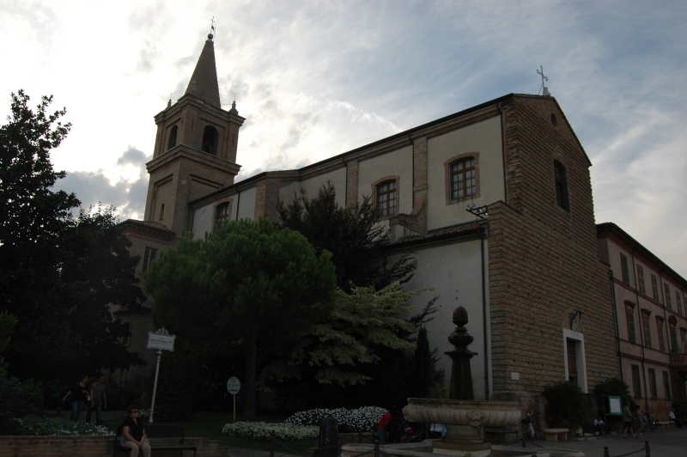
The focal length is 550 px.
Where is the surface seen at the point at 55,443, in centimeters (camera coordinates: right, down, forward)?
(-509, 380, 979)

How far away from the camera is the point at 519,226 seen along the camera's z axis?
19.2 m

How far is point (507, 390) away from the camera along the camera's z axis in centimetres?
1655

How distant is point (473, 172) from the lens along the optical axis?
21844 millimetres

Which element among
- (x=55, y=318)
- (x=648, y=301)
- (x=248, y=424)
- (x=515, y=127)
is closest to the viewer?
(x=248, y=424)

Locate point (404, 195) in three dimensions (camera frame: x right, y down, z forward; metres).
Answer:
(2.65, -1.43, 23.94)

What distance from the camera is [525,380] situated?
57.1ft

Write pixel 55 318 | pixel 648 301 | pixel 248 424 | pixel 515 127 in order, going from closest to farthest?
pixel 248 424, pixel 55 318, pixel 515 127, pixel 648 301

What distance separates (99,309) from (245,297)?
10694mm

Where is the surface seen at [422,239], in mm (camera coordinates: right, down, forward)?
(2902, 392, 20250)

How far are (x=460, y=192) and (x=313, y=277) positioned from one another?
871 cm

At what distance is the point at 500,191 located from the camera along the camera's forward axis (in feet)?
67.6

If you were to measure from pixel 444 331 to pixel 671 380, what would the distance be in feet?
68.9

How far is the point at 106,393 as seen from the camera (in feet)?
78.0

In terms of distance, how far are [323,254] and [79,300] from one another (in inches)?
400

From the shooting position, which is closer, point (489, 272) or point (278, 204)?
point (489, 272)

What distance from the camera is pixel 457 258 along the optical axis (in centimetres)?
1927

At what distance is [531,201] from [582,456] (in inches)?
490

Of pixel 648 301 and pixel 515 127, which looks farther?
pixel 648 301

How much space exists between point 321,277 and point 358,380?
12.8 feet

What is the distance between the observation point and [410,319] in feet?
62.8

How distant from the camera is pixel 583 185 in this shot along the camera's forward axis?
2538 cm

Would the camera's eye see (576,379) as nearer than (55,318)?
No
